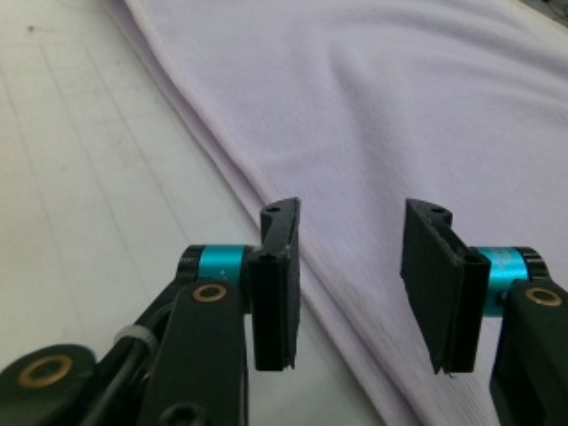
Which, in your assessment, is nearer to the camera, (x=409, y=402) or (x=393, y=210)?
(x=409, y=402)

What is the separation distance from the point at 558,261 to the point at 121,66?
0.240 m

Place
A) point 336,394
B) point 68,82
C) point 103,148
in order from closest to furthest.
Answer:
1. point 336,394
2. point 103,148
3. point 68,82

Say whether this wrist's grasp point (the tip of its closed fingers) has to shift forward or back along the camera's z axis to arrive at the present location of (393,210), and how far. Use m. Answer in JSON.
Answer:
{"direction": "forward", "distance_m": 0.060}

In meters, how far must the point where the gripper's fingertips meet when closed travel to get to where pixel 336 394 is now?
0.049

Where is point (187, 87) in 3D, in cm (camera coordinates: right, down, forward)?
(-5.0, -6.5, 20.5)

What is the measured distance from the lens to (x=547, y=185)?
207mm

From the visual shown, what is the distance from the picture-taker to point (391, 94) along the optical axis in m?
0.231

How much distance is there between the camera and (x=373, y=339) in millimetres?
128

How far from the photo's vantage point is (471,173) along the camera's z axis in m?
0.202

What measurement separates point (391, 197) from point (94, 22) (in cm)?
20.2

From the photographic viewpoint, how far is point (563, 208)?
0.195 metres

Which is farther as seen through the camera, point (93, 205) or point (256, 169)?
point (256, 169)

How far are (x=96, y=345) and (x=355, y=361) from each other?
79 millimetres

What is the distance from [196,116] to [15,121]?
0.075m

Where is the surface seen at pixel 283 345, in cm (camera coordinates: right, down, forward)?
(0.0, 2.6, 7.6)

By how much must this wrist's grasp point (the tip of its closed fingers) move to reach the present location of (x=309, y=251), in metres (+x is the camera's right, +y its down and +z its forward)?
(-0.008, 0.008, 0.038)

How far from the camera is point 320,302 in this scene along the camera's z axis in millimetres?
136

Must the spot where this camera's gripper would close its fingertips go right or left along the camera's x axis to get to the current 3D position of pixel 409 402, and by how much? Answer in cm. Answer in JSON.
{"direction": "right", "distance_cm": 2.1}

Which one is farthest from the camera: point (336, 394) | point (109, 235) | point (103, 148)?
point (103, 148)

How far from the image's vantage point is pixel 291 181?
0.174m

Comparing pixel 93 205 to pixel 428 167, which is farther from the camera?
pixel 428 167

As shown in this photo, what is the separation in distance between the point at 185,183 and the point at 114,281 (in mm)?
50

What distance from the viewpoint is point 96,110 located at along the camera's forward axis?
0.185 meters

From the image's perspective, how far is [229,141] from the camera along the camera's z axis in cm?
18.4

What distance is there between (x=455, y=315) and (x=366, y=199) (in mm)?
106

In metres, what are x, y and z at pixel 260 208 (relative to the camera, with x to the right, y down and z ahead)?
(-0.010, -0.002, 0.162)
